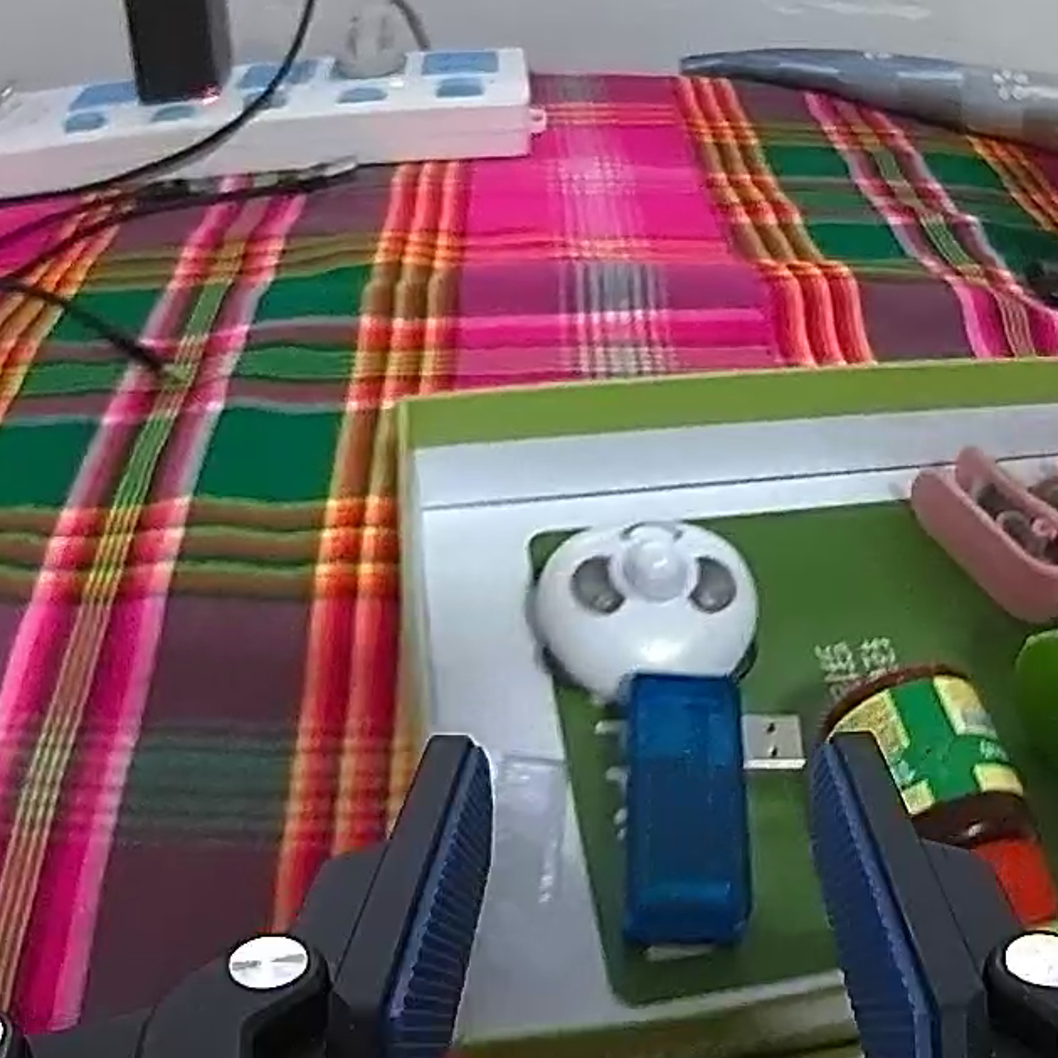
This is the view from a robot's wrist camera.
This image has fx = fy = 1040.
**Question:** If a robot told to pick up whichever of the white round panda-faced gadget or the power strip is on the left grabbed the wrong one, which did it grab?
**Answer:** the white round panda-faced gadget

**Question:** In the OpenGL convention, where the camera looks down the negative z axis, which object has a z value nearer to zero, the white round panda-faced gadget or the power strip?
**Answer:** the white round panda-faced gadget

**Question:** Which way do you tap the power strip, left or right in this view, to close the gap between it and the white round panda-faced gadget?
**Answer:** right

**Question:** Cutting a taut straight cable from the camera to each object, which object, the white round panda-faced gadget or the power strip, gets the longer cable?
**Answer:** the power strip

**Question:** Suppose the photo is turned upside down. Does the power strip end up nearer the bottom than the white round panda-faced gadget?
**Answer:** yes

